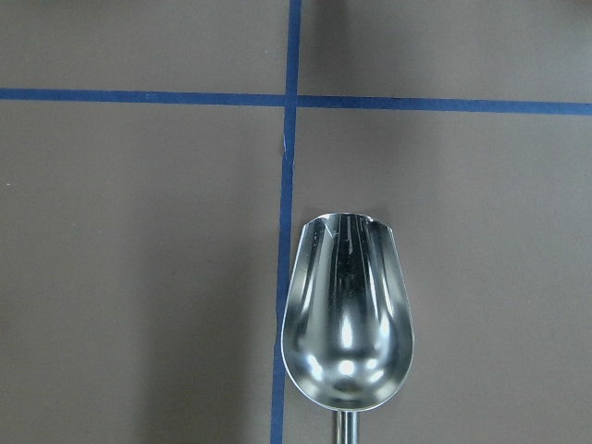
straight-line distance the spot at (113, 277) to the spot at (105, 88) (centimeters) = 16.4
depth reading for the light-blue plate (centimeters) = Not visible
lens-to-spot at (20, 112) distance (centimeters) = 37.2
